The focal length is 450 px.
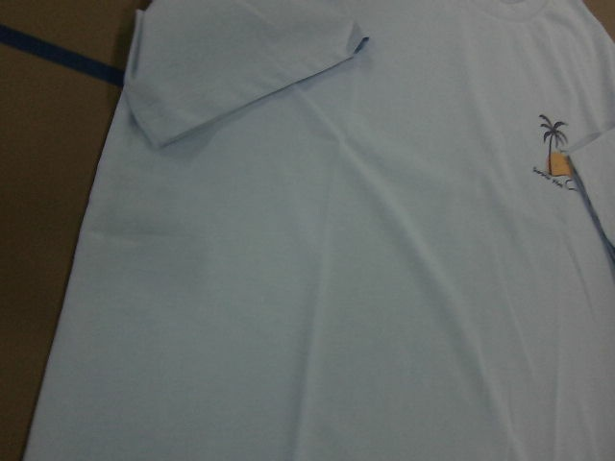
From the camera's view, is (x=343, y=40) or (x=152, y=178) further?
(x=343, y=40)

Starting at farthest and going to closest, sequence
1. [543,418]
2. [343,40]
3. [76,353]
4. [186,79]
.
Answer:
1. [543,418]
2. [343,40]
3. [186,79]
4. [76,353]

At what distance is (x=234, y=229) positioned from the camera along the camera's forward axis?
0.864 feet

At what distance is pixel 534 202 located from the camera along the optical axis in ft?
1.206

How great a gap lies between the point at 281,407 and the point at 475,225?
0.195m

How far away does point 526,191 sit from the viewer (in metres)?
0.365

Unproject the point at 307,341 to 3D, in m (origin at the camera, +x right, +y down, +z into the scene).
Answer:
(0.000, 0.065, 0.268)

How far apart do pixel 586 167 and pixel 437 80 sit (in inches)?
6.70

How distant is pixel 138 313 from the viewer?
23.4cm

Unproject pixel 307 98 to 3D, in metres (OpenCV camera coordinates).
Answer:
(-0.001, -0.090, 0.297)

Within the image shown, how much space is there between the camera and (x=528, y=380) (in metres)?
0.335

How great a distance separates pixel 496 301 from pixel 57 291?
29.0 cm

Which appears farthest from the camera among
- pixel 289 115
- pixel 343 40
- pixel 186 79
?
pixel 343 40

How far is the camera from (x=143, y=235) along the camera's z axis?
242 mm

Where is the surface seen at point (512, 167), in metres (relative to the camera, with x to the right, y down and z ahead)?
(0.166, -0.053, 0.363)

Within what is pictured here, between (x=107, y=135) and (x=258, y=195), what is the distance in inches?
3.52

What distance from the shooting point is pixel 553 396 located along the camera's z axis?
34.3cm

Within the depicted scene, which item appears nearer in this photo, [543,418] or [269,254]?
[269,254]

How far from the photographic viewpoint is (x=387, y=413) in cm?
28.3

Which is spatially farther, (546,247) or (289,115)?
(546,247)

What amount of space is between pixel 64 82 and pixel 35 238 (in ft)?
0.281

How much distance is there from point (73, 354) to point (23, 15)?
18.0 centimetres

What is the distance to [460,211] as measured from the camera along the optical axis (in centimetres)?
33.4
